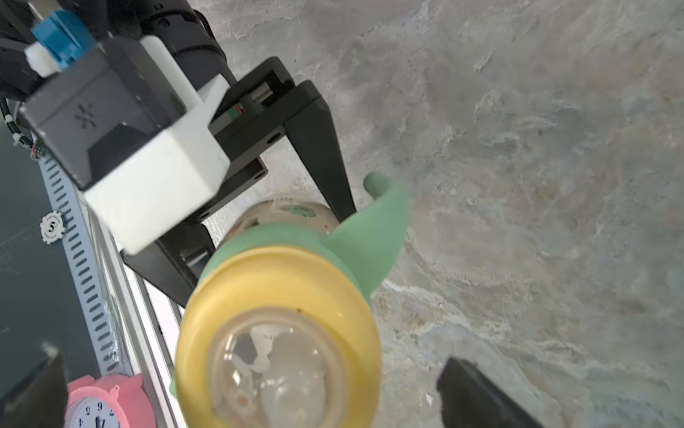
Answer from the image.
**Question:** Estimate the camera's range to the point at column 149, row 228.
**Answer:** 0.092 meters

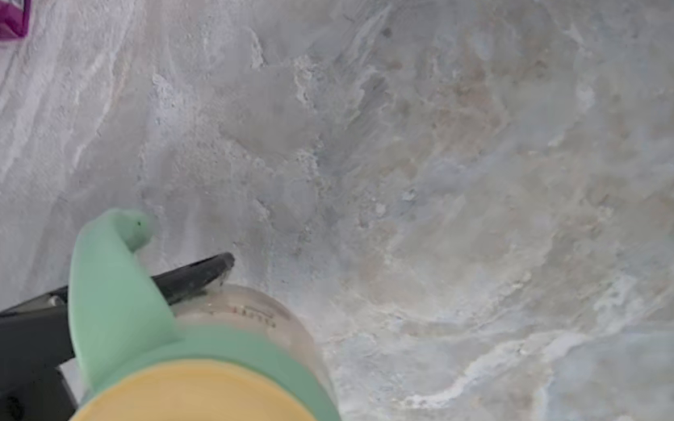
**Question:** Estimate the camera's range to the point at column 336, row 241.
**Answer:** 0.331 meters

